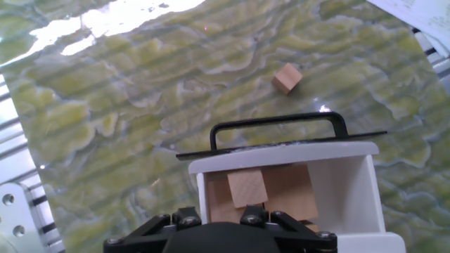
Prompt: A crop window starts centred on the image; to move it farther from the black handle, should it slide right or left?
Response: Left.

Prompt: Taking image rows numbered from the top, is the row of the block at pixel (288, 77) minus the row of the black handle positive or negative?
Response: Negative.

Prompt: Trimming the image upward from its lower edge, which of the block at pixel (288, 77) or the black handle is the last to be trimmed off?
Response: The block.

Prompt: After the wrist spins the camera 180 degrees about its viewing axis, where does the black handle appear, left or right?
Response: Left.

